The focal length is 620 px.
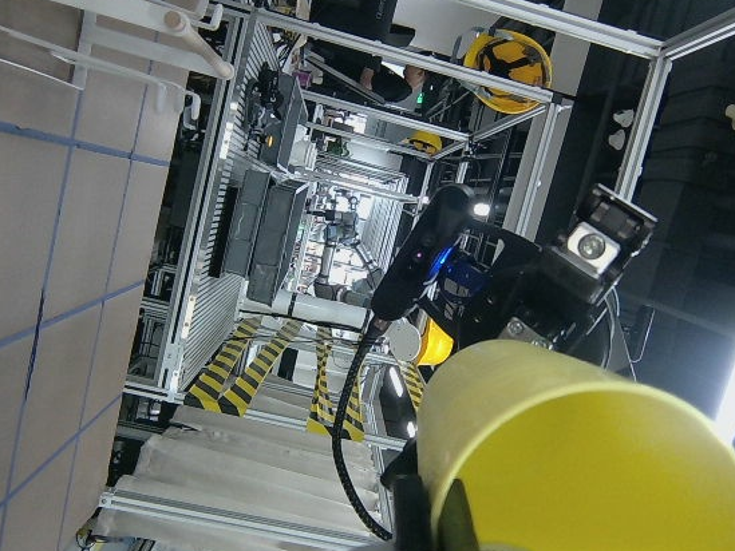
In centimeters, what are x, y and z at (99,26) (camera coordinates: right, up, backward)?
(-32.2, 30.1, -75.7)

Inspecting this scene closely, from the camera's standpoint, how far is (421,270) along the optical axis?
0.35 m

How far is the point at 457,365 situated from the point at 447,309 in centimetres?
15.2

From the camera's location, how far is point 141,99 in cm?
98.6

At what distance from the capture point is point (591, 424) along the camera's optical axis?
195mm

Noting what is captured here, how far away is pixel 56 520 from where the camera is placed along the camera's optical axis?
1.09 m

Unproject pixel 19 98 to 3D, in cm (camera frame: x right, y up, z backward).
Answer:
(-35.0, 17.8, -63.3)

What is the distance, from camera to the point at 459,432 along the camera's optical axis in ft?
0.50

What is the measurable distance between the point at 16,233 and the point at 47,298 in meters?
0.15

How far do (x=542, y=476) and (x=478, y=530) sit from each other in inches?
1.12

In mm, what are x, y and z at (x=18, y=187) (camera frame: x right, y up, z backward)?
(-376, 94, -676)

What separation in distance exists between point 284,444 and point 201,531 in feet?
1.82

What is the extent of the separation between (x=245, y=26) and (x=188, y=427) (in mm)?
1177

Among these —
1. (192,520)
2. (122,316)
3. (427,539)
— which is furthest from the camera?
(192,520)

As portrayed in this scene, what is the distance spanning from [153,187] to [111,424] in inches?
19.98

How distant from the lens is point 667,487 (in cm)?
18.0

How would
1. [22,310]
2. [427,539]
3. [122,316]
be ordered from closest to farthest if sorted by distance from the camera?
[427,539] → [22,310] → [122,316]

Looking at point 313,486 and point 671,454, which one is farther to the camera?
point 313,486

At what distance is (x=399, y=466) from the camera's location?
0.873 feet

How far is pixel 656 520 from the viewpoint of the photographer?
185 millimetres

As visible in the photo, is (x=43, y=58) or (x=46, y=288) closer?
(x=43, y=58)

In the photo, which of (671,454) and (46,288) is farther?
(46,288)

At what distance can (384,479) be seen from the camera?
0.907 ft
